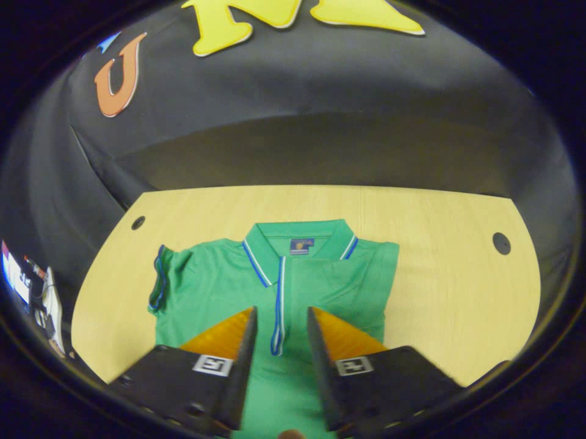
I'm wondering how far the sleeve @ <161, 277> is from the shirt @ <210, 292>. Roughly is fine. 10 cm
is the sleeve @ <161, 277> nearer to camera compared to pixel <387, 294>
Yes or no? No
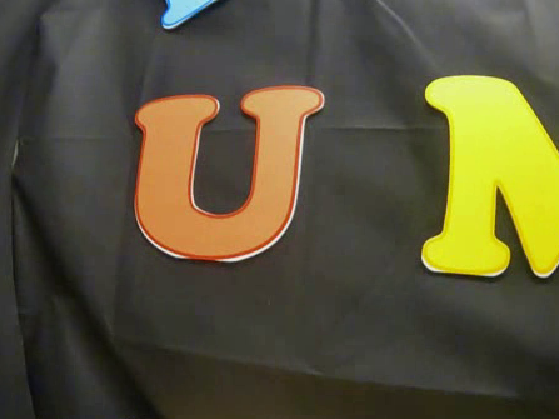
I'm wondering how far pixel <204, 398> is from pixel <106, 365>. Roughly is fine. 18 cm
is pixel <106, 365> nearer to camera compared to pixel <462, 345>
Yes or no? No
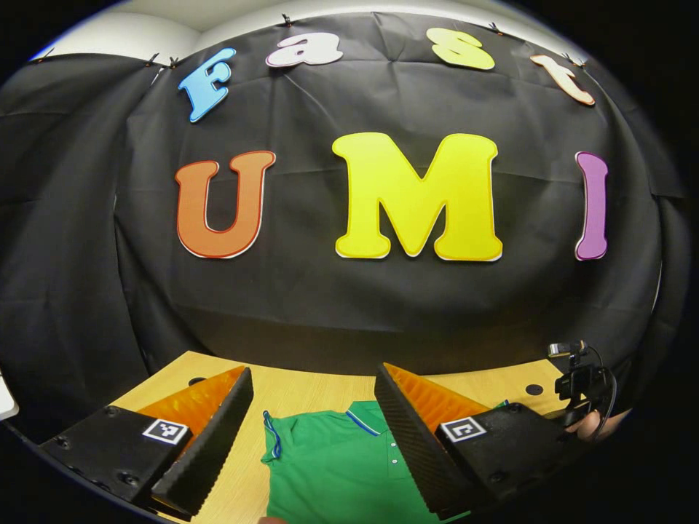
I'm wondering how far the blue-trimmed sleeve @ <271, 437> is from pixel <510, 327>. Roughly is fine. 52 cm
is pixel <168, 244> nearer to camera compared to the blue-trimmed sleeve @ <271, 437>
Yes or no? No
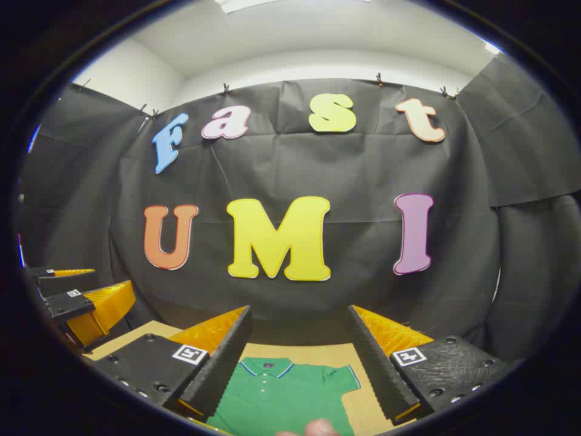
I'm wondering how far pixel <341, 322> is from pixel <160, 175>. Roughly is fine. 103 cm
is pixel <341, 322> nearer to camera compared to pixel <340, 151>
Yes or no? Yes
